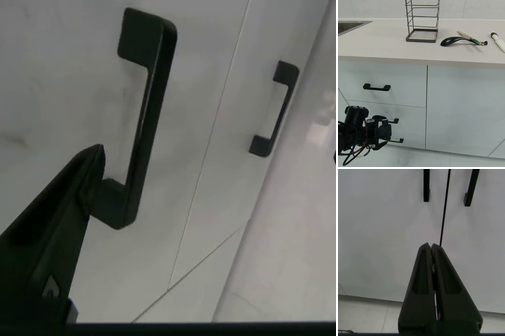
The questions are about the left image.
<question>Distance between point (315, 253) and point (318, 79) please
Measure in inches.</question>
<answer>~11.3 in</answer>
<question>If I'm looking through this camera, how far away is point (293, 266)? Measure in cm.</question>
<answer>~52.8 cm</answer>
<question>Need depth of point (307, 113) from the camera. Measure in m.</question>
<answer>~0.480 m</answer>
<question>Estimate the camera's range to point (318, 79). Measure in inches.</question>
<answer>~18.2 in</answer>
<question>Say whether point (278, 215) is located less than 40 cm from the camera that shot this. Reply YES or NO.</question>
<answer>NO</answer>
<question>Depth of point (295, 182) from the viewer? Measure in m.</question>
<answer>~0.507 m</answer>
